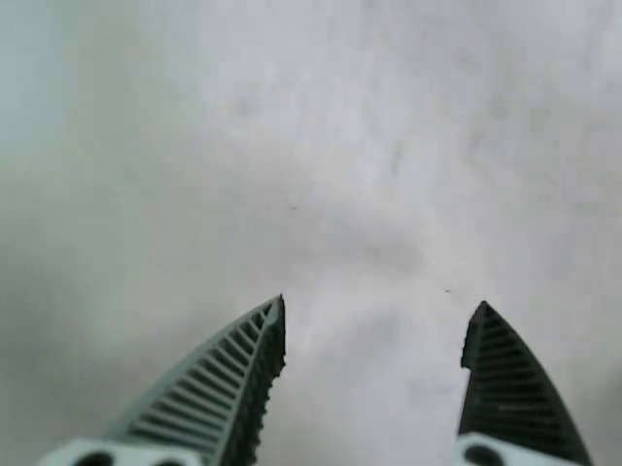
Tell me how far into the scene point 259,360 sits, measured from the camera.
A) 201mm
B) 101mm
B
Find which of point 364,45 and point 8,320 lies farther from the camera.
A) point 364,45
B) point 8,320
B
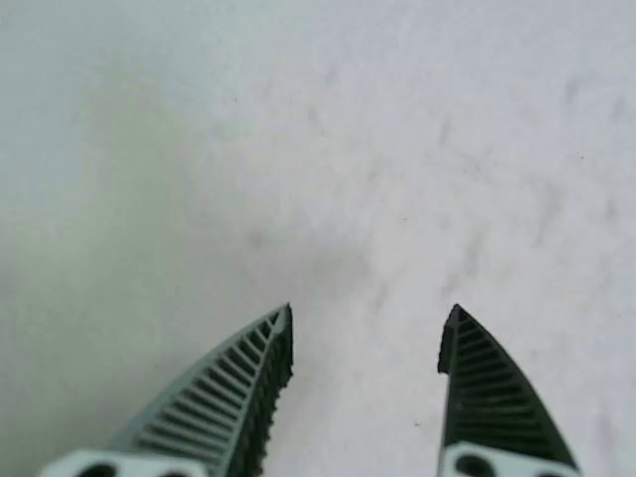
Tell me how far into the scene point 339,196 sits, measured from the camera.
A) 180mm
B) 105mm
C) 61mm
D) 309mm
A
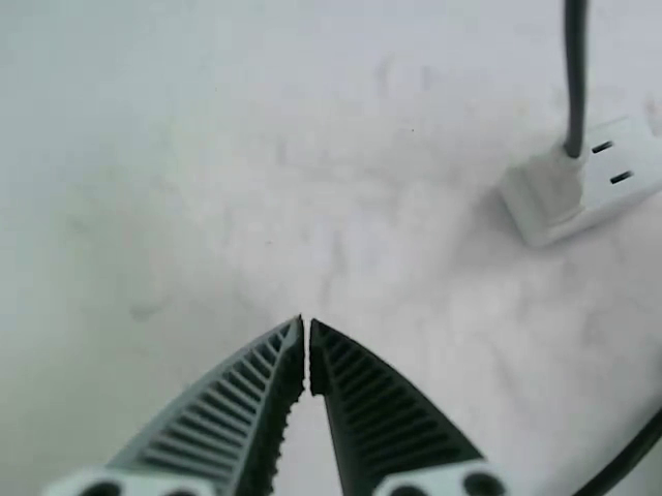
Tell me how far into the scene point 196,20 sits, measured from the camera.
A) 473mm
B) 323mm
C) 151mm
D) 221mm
D
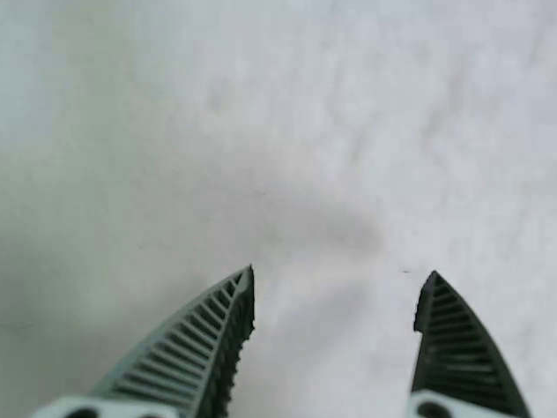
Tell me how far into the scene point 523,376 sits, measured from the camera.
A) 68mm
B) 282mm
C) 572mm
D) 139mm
D
